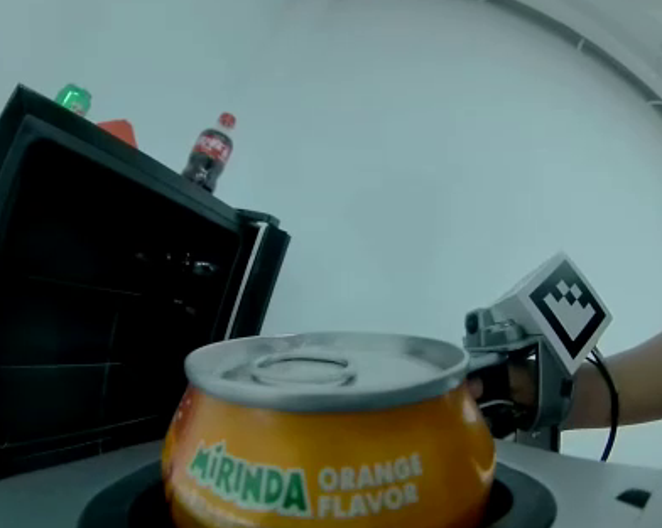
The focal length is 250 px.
Q: Is the spot at (551, 319) further back in the scene than the fridge at (100, 324)?
A: nope
Q: Out of the spot at (554, 228) and the spot at (206, 134), which one is the farther away?
A: spot at (554, 228)
Q: What's the range from the camera to the orange Mirinda can at (330, 452) in inches? Leave out the unit.
A: 2.2
